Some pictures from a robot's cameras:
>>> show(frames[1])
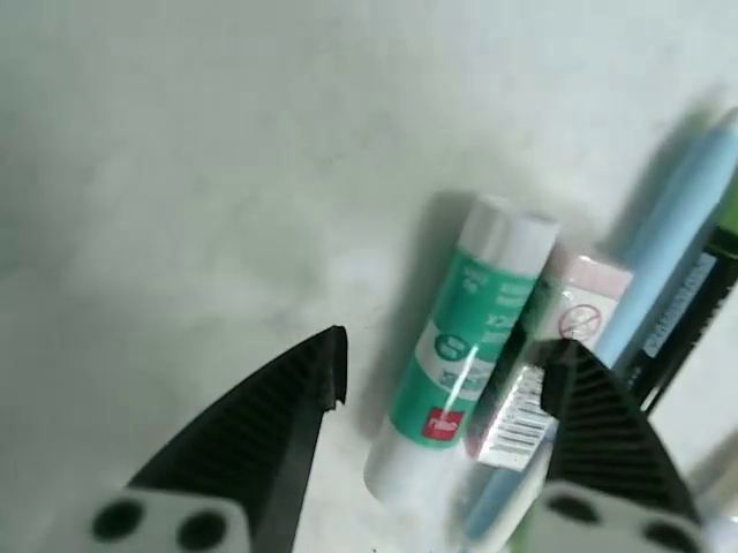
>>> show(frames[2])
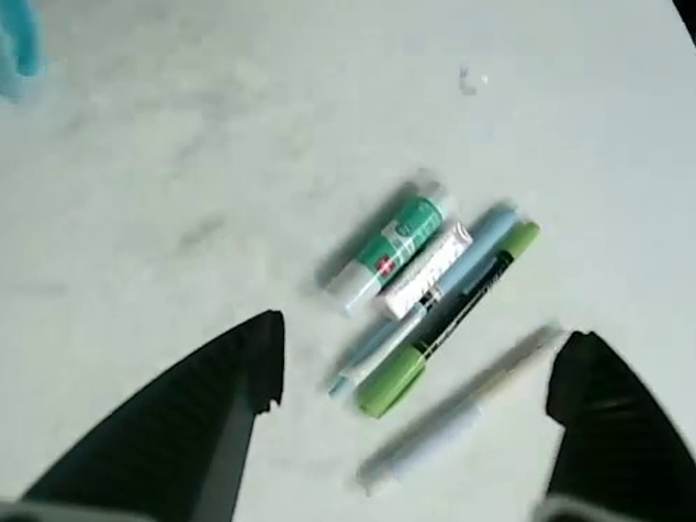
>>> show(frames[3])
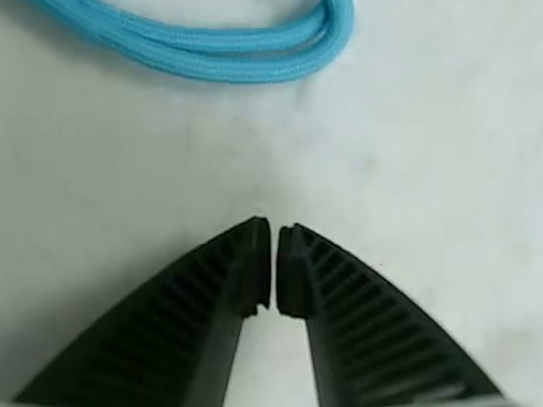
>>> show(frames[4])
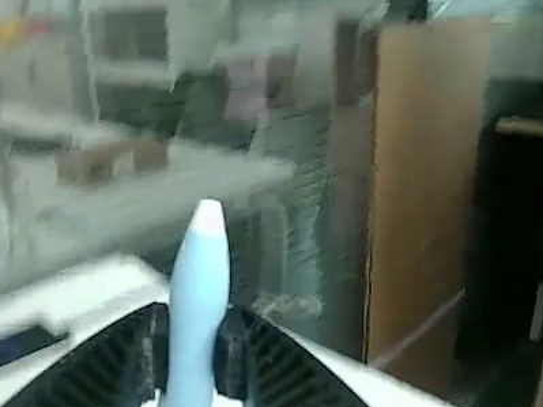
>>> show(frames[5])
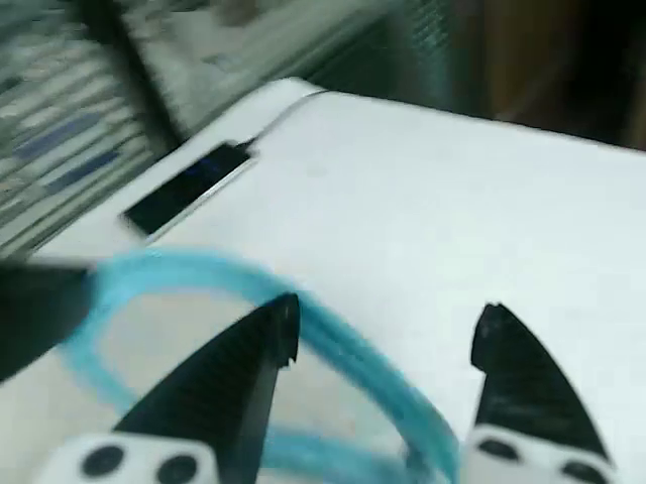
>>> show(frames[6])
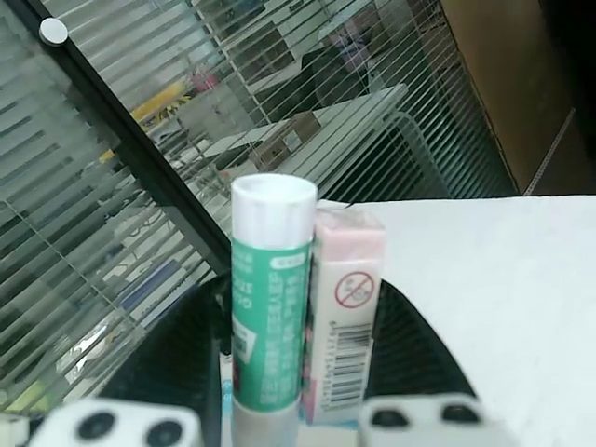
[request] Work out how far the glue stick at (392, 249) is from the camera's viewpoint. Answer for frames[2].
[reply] I'd estimate 31.4 centimeters.
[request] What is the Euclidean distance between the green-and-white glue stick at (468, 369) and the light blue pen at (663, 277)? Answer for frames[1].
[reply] It's about 5.1 centimeters.
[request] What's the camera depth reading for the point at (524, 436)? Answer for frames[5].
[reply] Approximately 7.9 centimeters.
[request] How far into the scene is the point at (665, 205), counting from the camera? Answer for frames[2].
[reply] Depth: 41.4 centimeters.
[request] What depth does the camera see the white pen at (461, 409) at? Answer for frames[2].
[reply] Approximately 35.1 centimeters.
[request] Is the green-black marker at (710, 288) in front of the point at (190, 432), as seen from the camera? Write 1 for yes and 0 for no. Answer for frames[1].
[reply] 0
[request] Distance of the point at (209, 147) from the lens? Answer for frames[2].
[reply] It's about 29.2 centimeters away.
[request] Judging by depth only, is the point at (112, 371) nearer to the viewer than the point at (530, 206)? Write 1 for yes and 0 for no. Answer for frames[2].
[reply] 1
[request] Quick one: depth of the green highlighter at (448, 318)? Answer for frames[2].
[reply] Around 33.9 centimeters.
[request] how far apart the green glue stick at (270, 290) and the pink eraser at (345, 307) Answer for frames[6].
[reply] My estimate is 2.2 centimeters.
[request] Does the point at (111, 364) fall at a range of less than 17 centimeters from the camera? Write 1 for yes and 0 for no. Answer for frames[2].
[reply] 0
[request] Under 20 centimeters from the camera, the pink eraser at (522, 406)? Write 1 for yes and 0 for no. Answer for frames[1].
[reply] 1
